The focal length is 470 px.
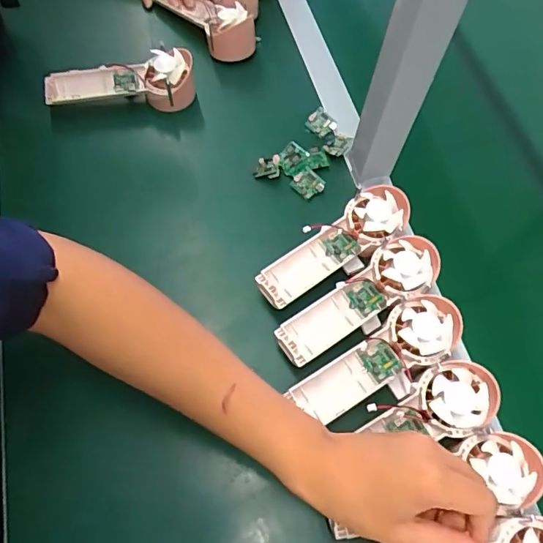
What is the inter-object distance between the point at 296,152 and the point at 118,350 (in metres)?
0.317

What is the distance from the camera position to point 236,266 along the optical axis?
0.495 meters

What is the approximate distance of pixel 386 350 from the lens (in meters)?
0.443

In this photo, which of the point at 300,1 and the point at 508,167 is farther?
the point at 508,167

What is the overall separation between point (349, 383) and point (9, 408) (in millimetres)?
300

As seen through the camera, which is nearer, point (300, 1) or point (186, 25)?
point (186, 25)

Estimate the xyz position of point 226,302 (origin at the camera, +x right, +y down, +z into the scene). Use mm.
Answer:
(-46, 32, 484)

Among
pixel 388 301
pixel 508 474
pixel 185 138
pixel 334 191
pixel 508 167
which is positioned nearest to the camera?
pixel 508 474

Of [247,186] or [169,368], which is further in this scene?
[247,186]

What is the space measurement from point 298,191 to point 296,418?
0.279 metres

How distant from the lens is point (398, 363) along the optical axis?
0.441 metres

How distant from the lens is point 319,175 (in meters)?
0.558

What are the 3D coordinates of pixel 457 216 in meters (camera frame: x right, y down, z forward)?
(0.325, -0.095, 0.828)

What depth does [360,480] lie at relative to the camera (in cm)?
31.9

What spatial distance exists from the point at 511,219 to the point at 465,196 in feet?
0.283

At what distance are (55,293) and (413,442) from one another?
0.270 m

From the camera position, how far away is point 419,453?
1.047ft

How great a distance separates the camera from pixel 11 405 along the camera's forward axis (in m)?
0.412

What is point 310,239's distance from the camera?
0.482m

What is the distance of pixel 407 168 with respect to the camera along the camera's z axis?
0.770 m

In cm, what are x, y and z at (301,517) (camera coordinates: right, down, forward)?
(2.5, 20.9, 40.2)

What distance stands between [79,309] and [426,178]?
636 mm

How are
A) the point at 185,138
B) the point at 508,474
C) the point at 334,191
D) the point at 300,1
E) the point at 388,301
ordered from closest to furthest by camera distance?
the point at 508,474, the point at 388,301, the point at 334,191, the point at 185,138, the point at 300,1
